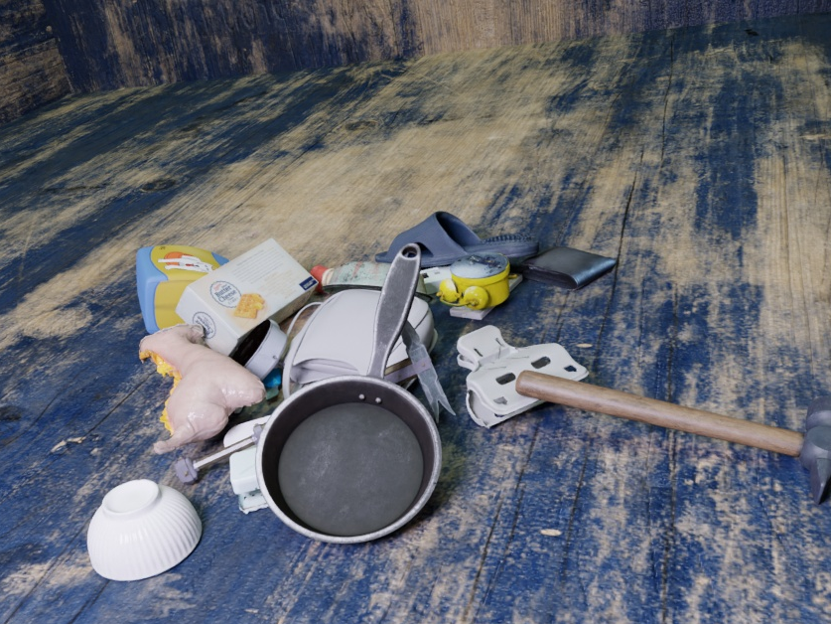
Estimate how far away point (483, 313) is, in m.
1.310
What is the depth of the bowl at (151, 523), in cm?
93.6
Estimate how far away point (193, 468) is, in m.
1.018
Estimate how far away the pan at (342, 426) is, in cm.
96.2
